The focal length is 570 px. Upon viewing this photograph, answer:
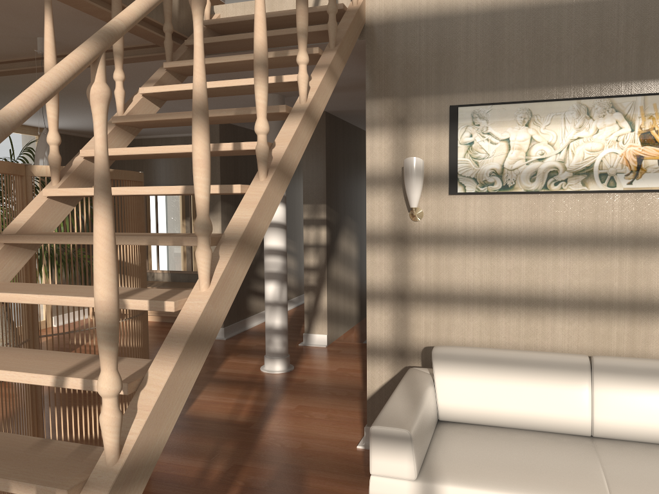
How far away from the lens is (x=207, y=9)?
3.44 metres

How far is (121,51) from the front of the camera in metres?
2.68

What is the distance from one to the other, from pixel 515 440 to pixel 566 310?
0.85 meters

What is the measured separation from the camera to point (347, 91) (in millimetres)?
4742

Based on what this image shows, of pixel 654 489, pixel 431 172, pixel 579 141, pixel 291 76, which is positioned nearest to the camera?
pixel 654 489

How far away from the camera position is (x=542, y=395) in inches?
104

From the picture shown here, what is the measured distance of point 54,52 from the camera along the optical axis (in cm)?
229

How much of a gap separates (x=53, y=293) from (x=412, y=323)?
6.78ft

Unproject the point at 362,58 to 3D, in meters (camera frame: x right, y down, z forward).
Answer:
(0.21, -1.22, 3.69)

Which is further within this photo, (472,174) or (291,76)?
(472,174)

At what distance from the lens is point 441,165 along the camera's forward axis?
3.19m

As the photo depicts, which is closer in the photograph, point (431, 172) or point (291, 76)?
point (291, 76)

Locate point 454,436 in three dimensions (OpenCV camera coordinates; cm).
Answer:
(57, 86, 260)

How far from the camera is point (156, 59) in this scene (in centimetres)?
368

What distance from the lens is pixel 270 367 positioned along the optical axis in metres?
5.00

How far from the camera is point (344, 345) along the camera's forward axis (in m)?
5.92

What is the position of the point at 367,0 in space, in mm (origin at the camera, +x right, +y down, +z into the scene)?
(219, -1405, 3258)

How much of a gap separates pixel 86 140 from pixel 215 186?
6.29 metres

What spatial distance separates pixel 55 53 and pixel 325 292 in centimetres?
393

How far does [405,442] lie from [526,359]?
0.84m

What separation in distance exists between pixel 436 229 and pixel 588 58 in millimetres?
1172

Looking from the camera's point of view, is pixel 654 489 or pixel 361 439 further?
pixel 361 439

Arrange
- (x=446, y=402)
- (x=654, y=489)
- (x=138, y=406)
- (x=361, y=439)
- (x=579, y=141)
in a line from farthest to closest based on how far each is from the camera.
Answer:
1. (x=361, y=439)
2. (x=579, y=141)
3. (x=446, y=402)
4. (x=654, y=489)
5. (x=138, y=406)
